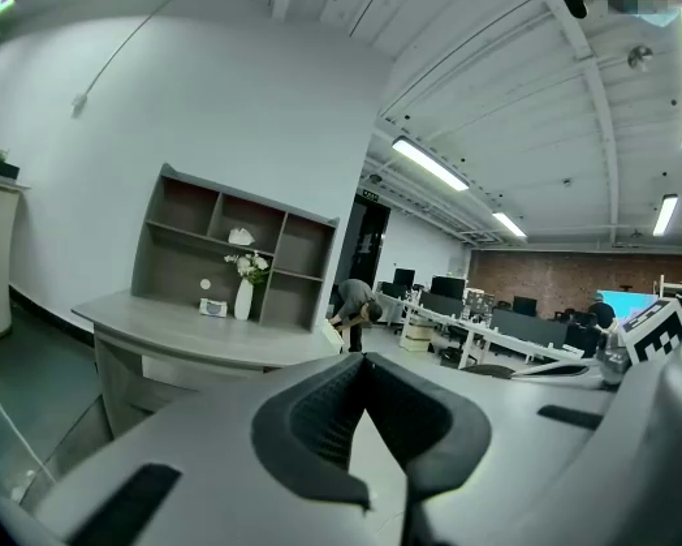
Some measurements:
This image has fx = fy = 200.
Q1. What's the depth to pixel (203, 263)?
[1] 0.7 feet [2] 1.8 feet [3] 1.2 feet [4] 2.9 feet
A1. [4] 2.9 feet

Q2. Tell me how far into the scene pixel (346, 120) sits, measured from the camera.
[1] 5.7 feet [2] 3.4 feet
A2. [2] 3.4 feet

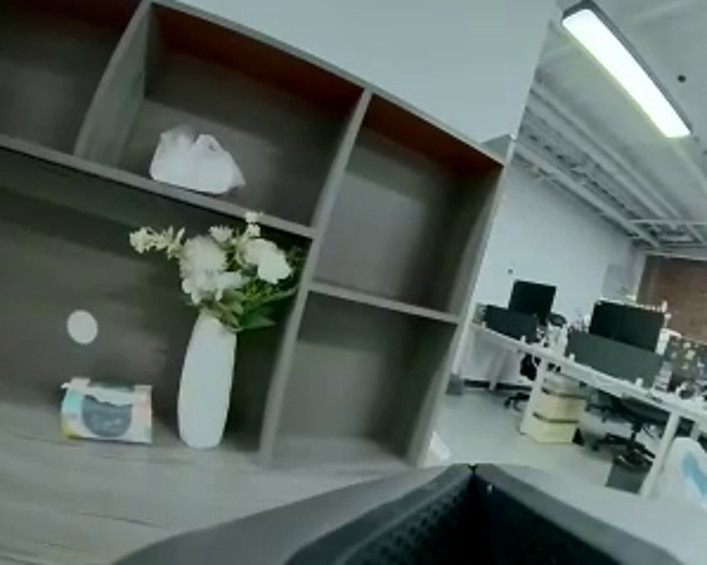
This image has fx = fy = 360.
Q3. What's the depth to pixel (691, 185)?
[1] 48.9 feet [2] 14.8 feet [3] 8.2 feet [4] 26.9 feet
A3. [3] 8.2 feet

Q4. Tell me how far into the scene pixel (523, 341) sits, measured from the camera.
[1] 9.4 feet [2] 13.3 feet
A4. [1] 9.4 feet

